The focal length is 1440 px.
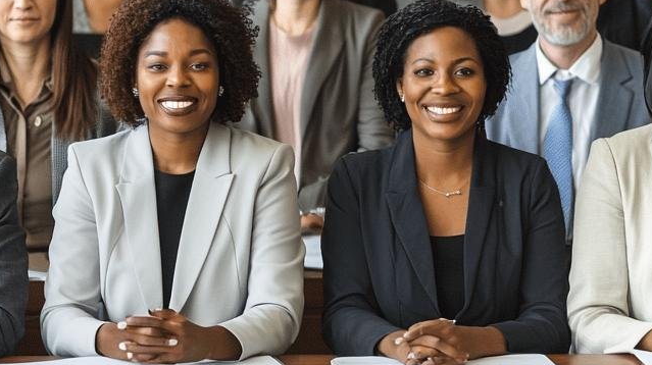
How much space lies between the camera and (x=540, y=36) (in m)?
4.39

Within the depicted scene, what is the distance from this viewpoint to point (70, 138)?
4.00 m

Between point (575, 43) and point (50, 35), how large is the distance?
155 cm

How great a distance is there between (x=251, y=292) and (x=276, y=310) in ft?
0.39

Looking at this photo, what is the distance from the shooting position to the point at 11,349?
9.55ft

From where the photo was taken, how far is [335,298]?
10.7 feet

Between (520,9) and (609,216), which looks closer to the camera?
(609,216)

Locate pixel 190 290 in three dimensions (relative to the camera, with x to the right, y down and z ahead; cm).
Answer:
(-30, 24, 318)

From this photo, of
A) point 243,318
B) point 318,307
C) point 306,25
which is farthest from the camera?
point 306,25

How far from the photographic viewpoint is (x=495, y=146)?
339 cm

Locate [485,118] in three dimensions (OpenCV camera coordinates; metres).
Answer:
(0.38, -0.15, 3.52)

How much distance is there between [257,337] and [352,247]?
1.44 feet

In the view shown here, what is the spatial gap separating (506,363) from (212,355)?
1.84 feet

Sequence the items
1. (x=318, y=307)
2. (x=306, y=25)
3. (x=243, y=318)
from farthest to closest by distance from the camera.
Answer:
(x=306, y=25) > (x=318, y=307) > (x=243, y=318)

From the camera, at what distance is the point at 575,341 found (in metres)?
3.12

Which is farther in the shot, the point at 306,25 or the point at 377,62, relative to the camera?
the point at 306,25

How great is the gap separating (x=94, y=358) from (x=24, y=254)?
0.40 metres

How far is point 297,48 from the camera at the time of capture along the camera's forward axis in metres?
4.85

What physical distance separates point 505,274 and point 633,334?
0.39 m

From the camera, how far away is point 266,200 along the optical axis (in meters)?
3.24

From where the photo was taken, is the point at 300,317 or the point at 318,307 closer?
the point at 300,317

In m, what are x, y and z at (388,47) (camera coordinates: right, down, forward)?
(0.15, -0.32, 3.44)

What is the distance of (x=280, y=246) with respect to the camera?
321cm
